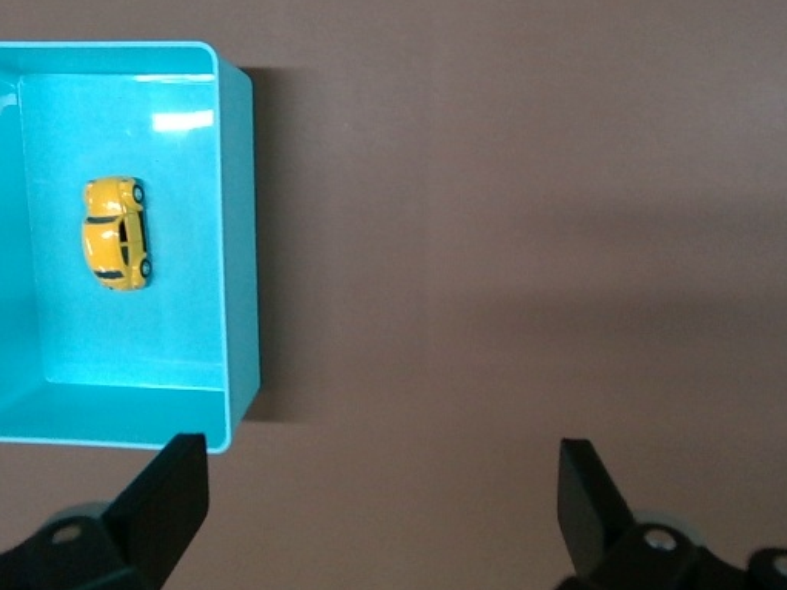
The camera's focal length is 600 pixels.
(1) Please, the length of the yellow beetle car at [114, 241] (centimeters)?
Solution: 10.4 cm.
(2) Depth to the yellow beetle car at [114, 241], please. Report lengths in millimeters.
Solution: 528 mm.
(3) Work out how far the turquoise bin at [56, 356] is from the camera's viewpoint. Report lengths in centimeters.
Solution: 58.7 cm.
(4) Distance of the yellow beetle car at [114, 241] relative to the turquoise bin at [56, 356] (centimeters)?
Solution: 15.6 cm.
